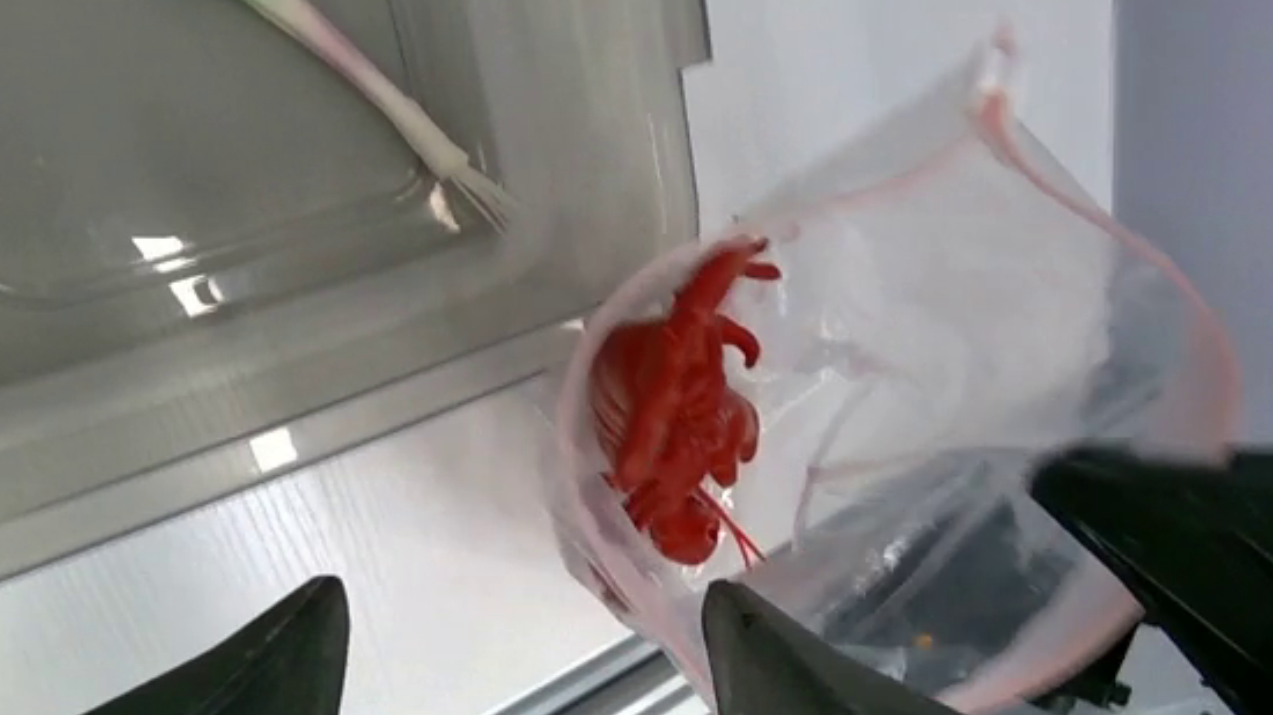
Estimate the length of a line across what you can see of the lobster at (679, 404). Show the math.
Actual size ≈ 7.7 cm
Opposite edges: (668, 556), (689, 280)
Size in the image = √((689 − 668)² + (556 − 280)²) = 277 px
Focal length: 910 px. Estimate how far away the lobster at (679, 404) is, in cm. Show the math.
Depth = focal length × actual size ÷ size in the image = 910 × 7.7 ÷ 277 = 25.3 cm
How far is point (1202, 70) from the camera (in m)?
0.643
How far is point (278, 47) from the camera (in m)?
0.340
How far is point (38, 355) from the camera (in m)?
0.322
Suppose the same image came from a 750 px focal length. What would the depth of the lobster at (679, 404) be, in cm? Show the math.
Depth = focal length × actual size ÷ size in the image = 750 × 7.7 ÷ 277 = 20.8 cm
